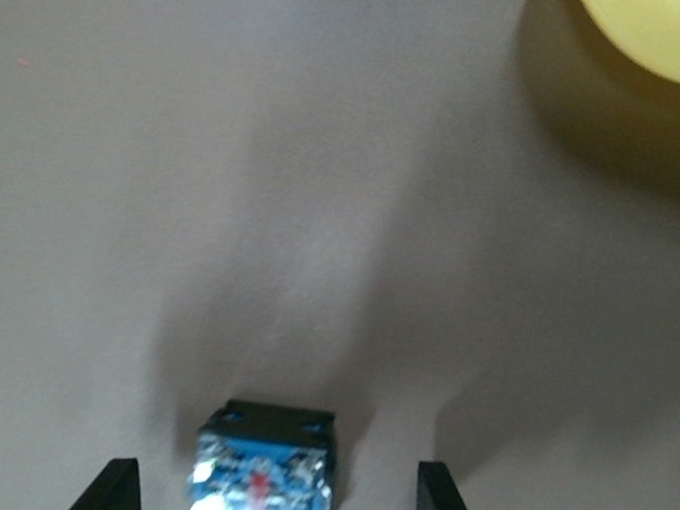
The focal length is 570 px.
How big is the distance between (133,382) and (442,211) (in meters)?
0.10

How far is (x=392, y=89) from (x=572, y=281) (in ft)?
0.23

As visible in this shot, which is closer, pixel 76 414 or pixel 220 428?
pixel 220 428

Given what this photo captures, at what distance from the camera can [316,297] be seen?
0.16 metres

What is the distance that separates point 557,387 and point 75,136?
6.15 inches

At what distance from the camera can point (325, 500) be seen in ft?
0.45

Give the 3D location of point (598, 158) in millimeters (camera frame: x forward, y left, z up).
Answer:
(152, -68, 25)

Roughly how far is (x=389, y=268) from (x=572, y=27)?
79 millimetres

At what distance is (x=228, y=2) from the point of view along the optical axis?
15.8cm

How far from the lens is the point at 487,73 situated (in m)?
0.15

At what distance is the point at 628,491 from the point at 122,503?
0.451 ft

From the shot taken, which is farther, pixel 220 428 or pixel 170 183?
pixel 170 183

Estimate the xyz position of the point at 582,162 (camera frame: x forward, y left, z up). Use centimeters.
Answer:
(15.3, -6.4, 2.4)

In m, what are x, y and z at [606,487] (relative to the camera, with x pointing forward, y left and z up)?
(0.159, -0.075, -0.066)

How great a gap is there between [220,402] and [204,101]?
0.09m

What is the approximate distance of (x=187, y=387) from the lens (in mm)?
167

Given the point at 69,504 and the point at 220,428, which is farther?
the point at 69,504

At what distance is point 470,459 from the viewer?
16.1cm

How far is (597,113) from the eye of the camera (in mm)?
151

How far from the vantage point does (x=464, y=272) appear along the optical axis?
15.8cm

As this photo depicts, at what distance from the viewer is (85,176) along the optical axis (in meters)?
0.17
